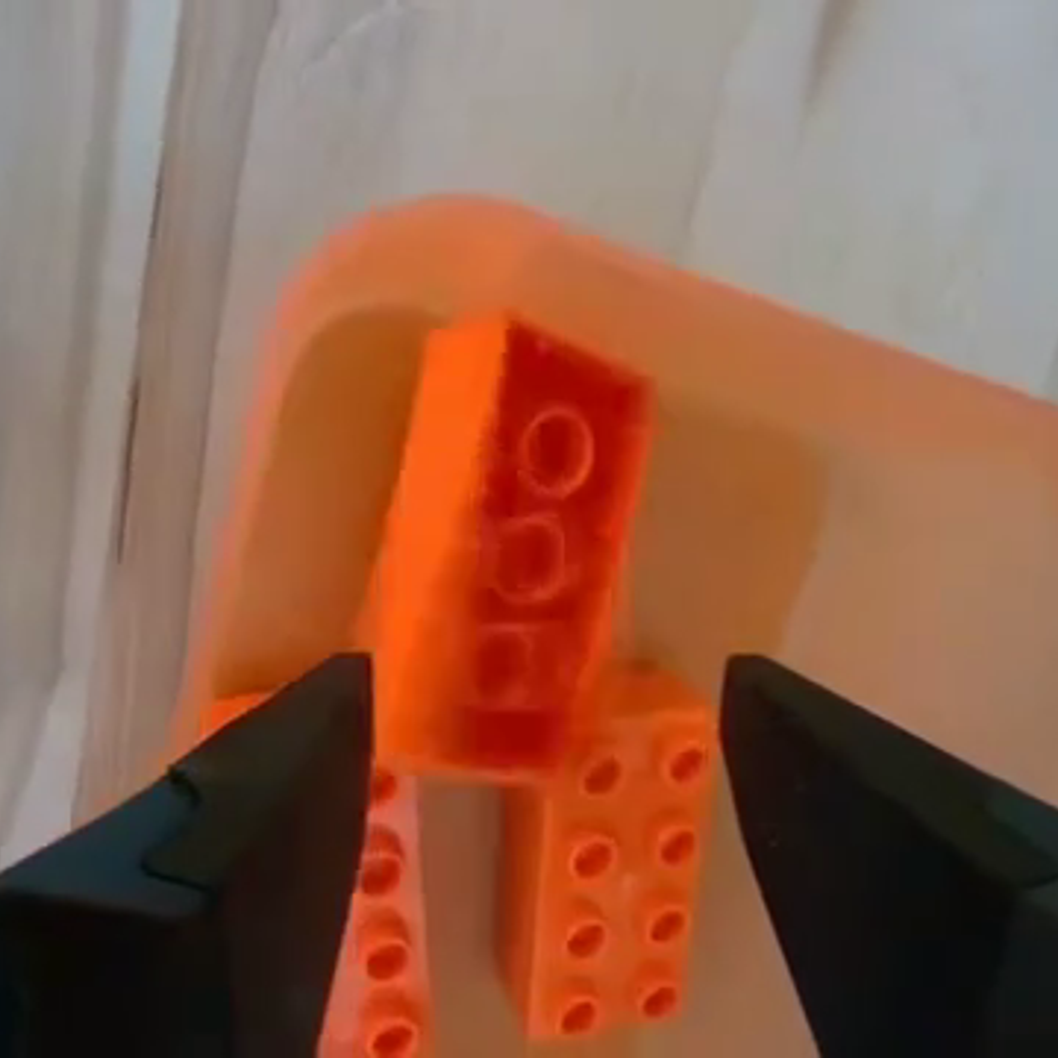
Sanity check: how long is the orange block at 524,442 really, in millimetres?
About 60 mm, I think.
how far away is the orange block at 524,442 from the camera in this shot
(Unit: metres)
About 0.122 m from the camera.
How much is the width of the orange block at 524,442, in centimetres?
Around 3.3 cm, I'd say.
